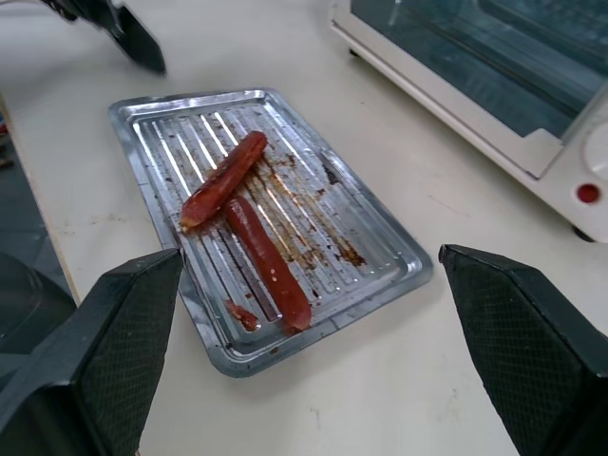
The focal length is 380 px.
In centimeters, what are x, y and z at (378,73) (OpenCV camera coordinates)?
(8.8, -17.2, 41.5)

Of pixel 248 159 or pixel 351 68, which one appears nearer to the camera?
pixel 248 159

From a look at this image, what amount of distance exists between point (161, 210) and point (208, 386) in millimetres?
114

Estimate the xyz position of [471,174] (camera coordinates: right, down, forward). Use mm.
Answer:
(144, -45, 312)

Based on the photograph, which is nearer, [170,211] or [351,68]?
[170,211]

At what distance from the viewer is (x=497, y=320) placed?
0.249 ft

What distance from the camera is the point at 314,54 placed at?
428 millimetres

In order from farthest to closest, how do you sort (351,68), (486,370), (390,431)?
(351,68) → (390,431) → (486,370)

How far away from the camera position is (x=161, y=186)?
255mm

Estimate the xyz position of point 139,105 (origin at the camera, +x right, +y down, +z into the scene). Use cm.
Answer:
(-12.7, -9.7, 29.5)

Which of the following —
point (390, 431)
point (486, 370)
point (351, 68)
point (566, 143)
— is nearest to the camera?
point (486, 370)

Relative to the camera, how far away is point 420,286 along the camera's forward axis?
231 millimetres

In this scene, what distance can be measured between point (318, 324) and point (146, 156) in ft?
0.569

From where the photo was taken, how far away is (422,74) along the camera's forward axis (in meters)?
0.338

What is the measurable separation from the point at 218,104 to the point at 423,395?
271mm

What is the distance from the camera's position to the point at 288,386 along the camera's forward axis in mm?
189

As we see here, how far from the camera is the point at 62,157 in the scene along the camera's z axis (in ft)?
0.881

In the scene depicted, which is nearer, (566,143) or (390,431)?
(390,431)

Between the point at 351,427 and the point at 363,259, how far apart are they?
10.0 cm

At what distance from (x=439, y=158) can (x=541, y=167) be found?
0.077 meters

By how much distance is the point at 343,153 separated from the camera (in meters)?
0.320

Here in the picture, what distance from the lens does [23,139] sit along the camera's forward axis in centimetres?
27.6
